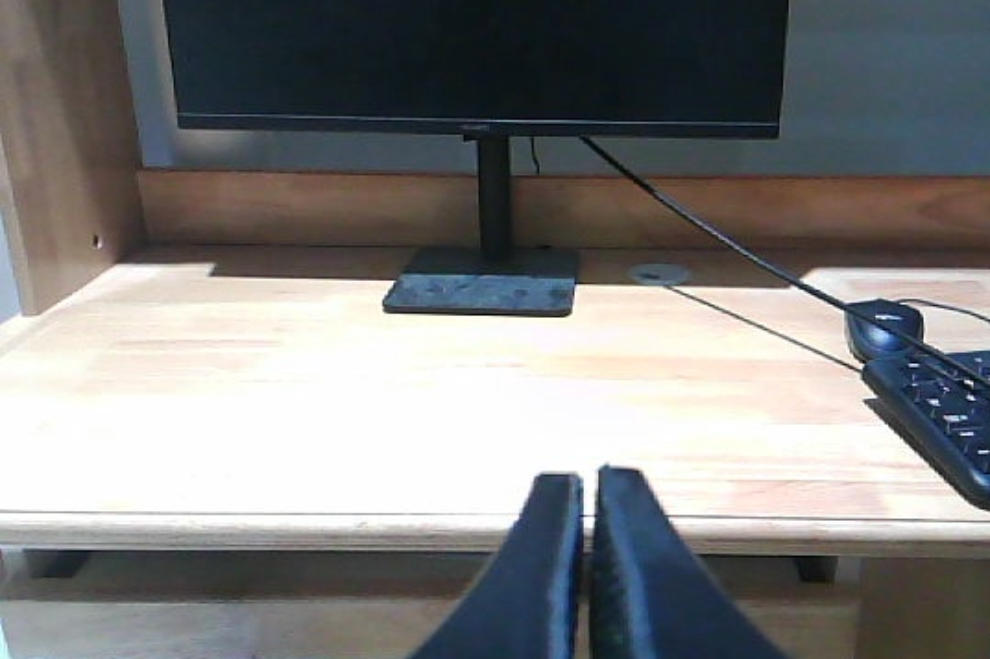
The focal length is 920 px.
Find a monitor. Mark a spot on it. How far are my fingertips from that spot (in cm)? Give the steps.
Where the fingertips would meet: at (595, 535), depth ≈ 12.0 cm
Monitor: at (477, 8), depth ≈ 78.8 cm
Forward = object depth − fingertip depth = 78.8 − 12.0 = 66.8 cm
Right of the fingertips ≈ -10.1 cm
Down from the fingertips ≈ -28.6 cm
Straight-line distance = √(forward² + right² + down²) = √(66.8² + (-10.1)² + (-28.6)²) = 73.4 cm
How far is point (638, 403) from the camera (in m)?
0.67
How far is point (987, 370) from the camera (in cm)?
65.4
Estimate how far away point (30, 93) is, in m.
0.78
